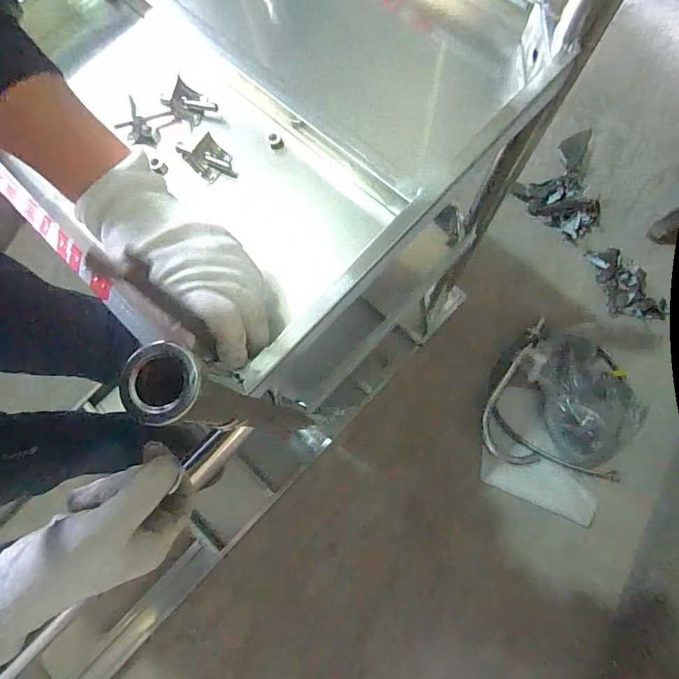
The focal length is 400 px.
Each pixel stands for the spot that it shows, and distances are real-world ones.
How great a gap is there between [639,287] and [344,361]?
0.783 m

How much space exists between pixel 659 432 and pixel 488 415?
1.290 feet

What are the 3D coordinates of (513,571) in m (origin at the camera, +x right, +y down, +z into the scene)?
(0.399, 0.532, 0.925)

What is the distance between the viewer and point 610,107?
1077mm

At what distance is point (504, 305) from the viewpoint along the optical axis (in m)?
0.950

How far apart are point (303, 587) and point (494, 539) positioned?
0.426 m

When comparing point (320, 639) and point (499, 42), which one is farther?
point (320, 639)

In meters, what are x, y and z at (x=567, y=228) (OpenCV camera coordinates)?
(0.550, -0.269, 0.973)

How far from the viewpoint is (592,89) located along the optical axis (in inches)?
42.93

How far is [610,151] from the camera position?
1042mm

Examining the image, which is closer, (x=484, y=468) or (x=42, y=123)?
(x=42, y=123)

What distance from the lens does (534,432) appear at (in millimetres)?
880

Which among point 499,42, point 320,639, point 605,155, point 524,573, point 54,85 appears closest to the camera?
point 54,85

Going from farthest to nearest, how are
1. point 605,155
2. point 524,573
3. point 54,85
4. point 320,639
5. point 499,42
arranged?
1. point 605,155
2. point 524,573
3. point 320,639
4. point 499,42
5. point 54,85

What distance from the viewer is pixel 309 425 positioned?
894 mm

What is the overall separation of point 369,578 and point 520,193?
3.199 ft

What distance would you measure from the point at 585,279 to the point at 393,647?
929mm

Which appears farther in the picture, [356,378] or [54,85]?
[356,378]

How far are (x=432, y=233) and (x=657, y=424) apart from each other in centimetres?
73.2

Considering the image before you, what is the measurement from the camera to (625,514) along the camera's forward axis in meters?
0.878

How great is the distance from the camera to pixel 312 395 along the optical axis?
0.578 metres

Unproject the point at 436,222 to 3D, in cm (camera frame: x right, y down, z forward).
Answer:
(15.8, -19.1, 66.0)

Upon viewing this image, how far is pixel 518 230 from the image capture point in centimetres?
100.8
